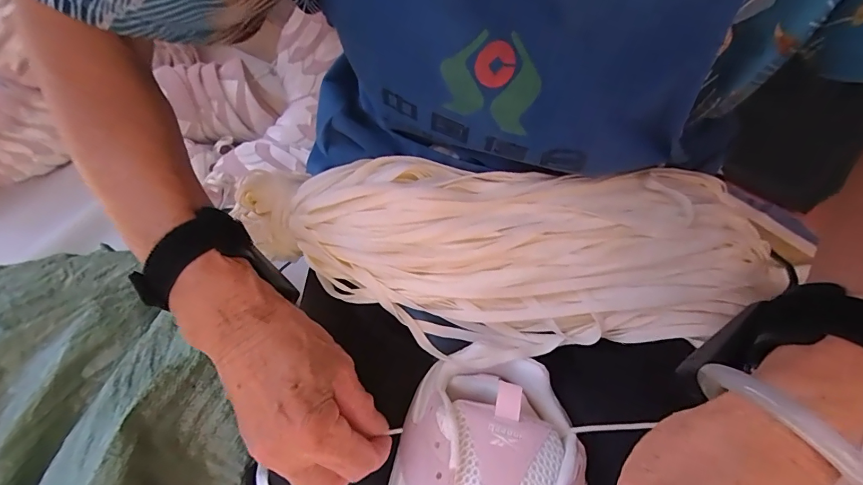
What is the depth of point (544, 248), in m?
0.282
